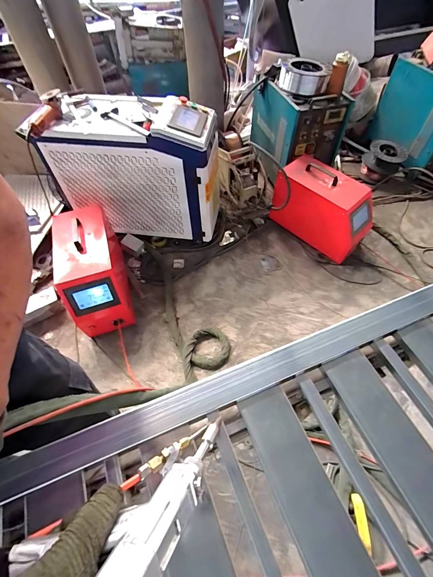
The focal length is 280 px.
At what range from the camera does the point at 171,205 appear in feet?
4.969

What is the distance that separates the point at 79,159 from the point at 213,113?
697 millimetres

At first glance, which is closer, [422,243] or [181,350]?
[181,350]

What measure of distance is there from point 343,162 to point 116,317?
6.975ft

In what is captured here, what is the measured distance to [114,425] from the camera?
0.426 meters

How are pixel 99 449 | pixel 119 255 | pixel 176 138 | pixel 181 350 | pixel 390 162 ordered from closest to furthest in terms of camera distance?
pixel 99 449, pixel 176 138, pixel 181 350, pixel 119 255, pixel 390 162

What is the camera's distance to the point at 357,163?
2217 millimetres

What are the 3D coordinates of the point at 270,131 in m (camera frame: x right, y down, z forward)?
(0.350, -1.026, 1.830)

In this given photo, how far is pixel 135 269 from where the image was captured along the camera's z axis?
168.6 centimetres

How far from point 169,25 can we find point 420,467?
2346mm

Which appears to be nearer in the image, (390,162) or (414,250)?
(414,250)

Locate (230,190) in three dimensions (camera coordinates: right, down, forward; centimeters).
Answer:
(9.3, -64.4, 183.3)

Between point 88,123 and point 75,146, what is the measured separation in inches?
4.89

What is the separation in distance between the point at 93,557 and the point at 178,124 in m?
1.447

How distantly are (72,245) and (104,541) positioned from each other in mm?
1336

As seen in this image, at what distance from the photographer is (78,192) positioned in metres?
1.506

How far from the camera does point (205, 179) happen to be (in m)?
1.364

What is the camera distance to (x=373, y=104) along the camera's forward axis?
2.131m

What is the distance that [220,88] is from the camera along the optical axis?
73.24 inches

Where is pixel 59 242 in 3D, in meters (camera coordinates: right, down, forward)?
(-0.762, -0.222, 1.356)

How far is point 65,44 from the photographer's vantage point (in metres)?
1.713

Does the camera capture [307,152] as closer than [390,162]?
Yes

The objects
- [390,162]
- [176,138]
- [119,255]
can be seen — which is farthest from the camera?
[390,162]
